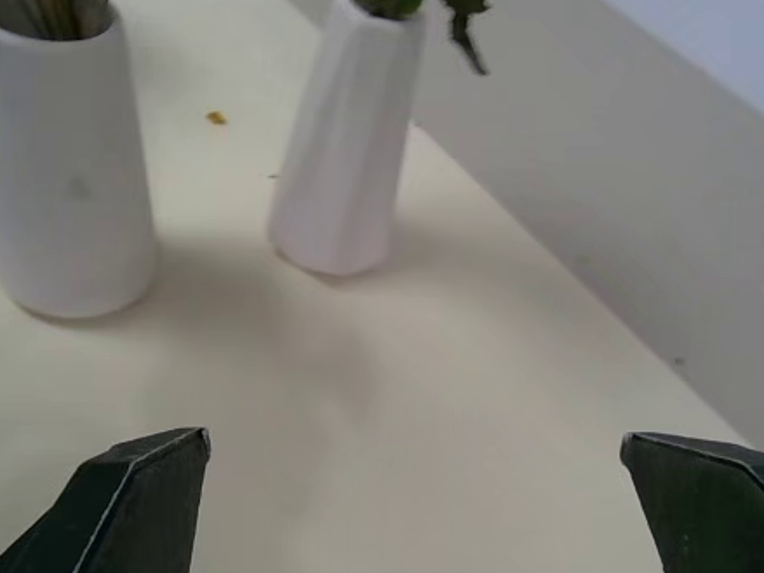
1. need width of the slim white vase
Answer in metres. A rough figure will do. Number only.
0.06
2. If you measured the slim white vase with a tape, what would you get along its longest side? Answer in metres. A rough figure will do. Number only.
0.15
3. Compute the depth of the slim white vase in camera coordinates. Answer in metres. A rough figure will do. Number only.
0.36
